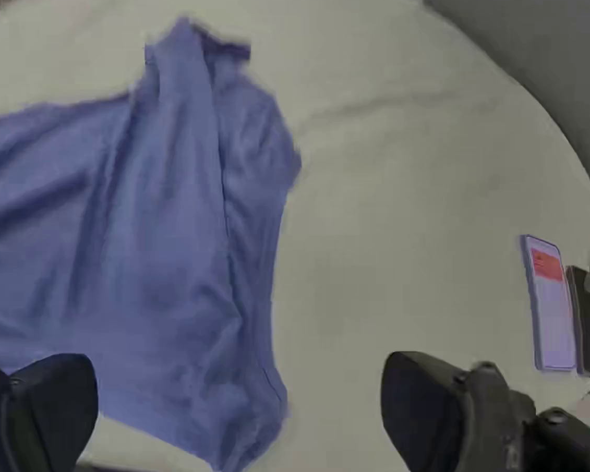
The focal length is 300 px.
**Question:** Give the depth of point (429,14) relative to the camera. Measure in cm. Roughly is fine.
**Answer:** 88 cm

**Question:** Give the depth of point (408,1) relative to the camera. Measure in cm. Roughly is fine.
**Answer:** 95 cm

**Question:** Give the depth of point (140,226) relative to the camera. Measure in cm. Roughly is fine.
**Answer:** 24 cm

**Question:** Give the depth of point (68,12) relative to the camera. Measure in cm. Roughly is fine.
**Answer:** 53 cm

